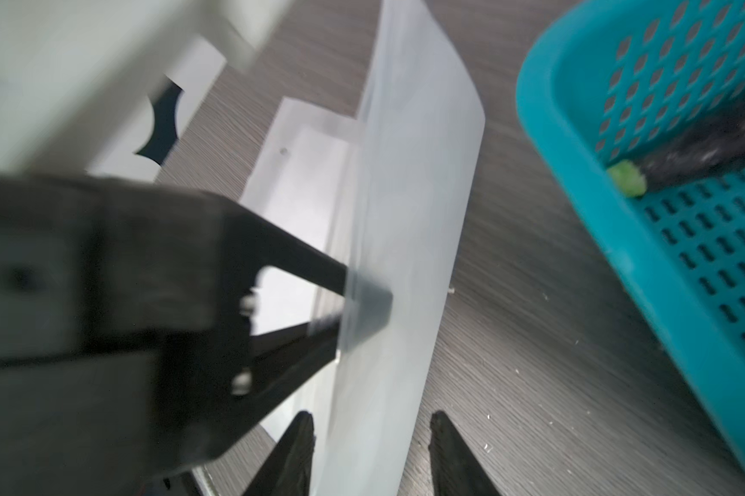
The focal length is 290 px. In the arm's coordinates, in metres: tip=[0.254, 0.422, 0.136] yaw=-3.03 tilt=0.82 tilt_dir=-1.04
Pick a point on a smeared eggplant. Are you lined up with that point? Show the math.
Smeared eggplant: pixel (717, 154)
Spot straight below the gripper: (448, 383)
Error right in the image ≈ 0.148 m
Error up in the image ≈ 0.113 m
Image right, in the arm's axes = (cos(yaw), sin(yaw)) = (cos(-3.03), sin(-3.03)) = (-0.994, -0.111)
Image up, in the arm's axes = (-sin(yaw), cos(yaw)) = (0.111, -0.994)
Move = error right × image right + error up × image up = 0.148 × (-0.994, -0.111) + 0.113 × (0.111, -0.994) = (-0.135, -0.129) m
Target = tip + move = (0.254, 0.422) + (-0.135, -0.129) = (0.119, 0.293) m
Length of the move = √((-0.135)² + (-0.129)²) = 0.187 m
Lined up (within 0.02 m)? 0.187 ≥ 0.02, so no
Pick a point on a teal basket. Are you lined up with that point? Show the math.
Teal basket: pixel (631, 67)
Spot straight below the gripper: (448, 383)
Error right in the image ≈ 0.104 m
Error up in the image ≈ 0.137 m
Image right, in the arm's axes = (cos(yaw), sin(yaw)) = (cos(-3.03), sin(-3.03)) = (-0.994, -0.111)
Image up, in the arm's axes = (-sin(yaw), cos(yaw)) = (0.111, -0.994)
Move = error right × image right + error up × image up = 0.104 × (-0.994, -0.111) + 0.137 × (0.111, -0.994) = (-0.088, -0.148) m
Target = tip + move = (0.254, 0.422) + (-0.088, -0.148) = (0.166, 0.274) m
Length of the move = √((-0.088)² + (-0.148)²) = 0.172 m
Lined up (within 0.02 m)? 0.172 ≥ 0.02, so no
